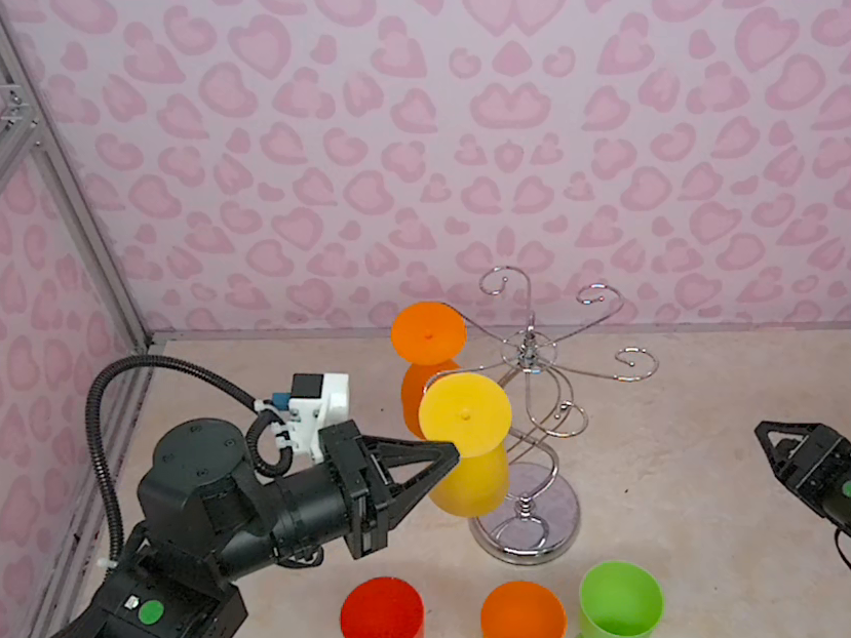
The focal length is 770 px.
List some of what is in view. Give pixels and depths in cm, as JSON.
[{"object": "green plastic wine glass", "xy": [620, 604], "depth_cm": 82.4}, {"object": "red plastic wine glass", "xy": [384, 620], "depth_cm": 78.8}]
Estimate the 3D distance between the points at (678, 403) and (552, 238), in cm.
30.7
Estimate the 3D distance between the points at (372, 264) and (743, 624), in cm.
71.6
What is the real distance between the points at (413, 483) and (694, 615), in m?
0.516
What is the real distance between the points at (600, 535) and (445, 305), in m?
0.397
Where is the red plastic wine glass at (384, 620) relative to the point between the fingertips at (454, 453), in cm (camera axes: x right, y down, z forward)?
-7.5, 18.3, 17.8
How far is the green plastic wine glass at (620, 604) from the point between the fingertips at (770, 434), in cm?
23.8
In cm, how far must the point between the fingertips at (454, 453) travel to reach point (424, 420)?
3.8
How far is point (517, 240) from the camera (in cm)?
113.8
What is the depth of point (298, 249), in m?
1.138
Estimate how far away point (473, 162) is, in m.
1.040
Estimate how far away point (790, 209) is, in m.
1.097
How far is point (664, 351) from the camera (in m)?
1.234
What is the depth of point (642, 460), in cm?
107.8
